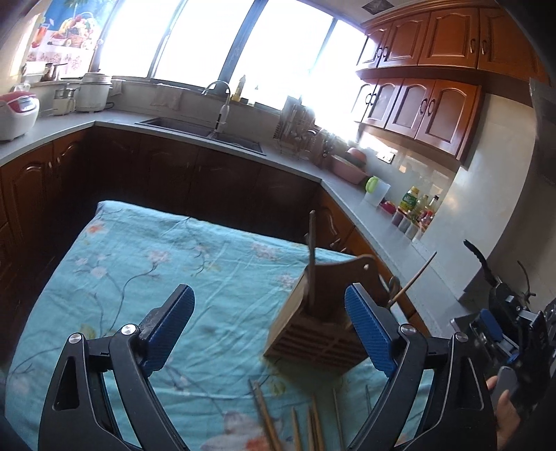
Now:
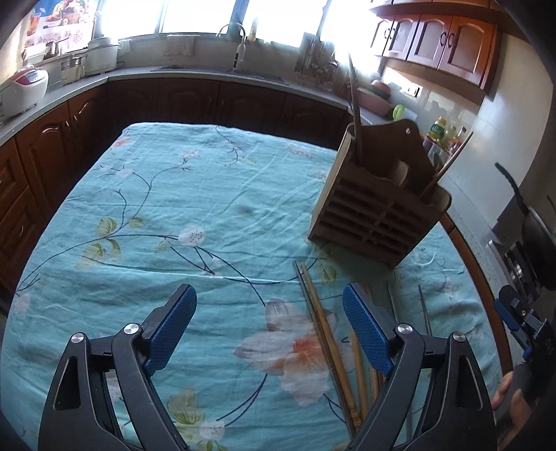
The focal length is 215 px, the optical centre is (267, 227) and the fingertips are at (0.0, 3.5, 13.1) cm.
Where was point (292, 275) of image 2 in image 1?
[247, 391]
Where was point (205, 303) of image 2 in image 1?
[176, 412]
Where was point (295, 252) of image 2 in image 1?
[250, 371]
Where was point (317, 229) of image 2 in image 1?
[271, 352]
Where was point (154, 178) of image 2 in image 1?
[125, 285]
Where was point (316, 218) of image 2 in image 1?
[271, 343]
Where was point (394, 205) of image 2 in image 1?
[340, 340]
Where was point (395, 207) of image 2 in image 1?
[341, 341]
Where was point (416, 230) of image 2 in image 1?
[360, 353]
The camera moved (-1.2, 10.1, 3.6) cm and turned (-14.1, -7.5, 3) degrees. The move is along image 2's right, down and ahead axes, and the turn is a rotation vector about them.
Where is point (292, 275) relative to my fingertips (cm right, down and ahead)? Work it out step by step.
Same point in image 1: (247, 391)
Lens distortion: too large to triangulate
Depth by eye ~ 22.6 cm
Right of the camera = (x - centre x) * depth / focal length = (292 - 267) * 22.6 / 215 = 2.6 cm
Down from the camera = (y - centre y) * depth / focal length = (275 - 227) * 22.6 / 215 = 5.0 cm
Offset = (right, down, depth) - fingertips = (2.6, 5.0, 22.6) - (0.0, 3.5, 13.1) = (2.6, 1.5, 9.5) cm
Between the fingers? no
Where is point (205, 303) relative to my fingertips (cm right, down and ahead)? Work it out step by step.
Same point in image 1: (176, 412)
Lens distortion: too large to triangulate
Depth by eye ~ 18.0 cm
Right of the camera ~ -5.6 cm
Down from the camera ~ 6.8 cm
Offset = (right, down, depth) - fingertips = (-5.6, 6.8, 18.0) - (0.0, 3.5, 13.1) = (-5.6, 3.3, 4.9) cm
Between the fingers? no
